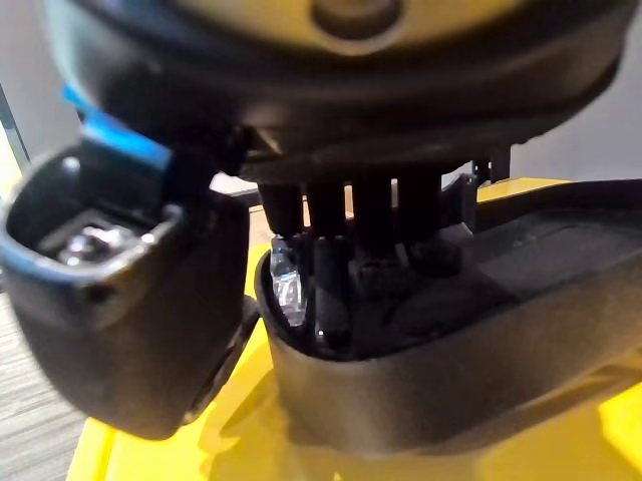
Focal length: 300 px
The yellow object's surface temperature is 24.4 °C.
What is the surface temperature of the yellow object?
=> The yellow object's surface temperature is 24.4 °C.
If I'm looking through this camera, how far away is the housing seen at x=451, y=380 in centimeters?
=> 8.8 cm
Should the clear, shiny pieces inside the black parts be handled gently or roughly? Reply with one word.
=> Gently
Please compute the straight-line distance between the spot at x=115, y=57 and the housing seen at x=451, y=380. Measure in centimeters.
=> 10.5 cm
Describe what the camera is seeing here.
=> This is a close-up view of several black plastic parts, including a rounded piece across the top and open, hollow pieces at the left and right. A bright yellow surface lies beneath them, with a grey floor partly in view at the lower left. Small clear, shiny bits and a touch of blue can also be seen among the black parts.
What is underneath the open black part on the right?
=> A bright yellow surface is underneath the open black part.
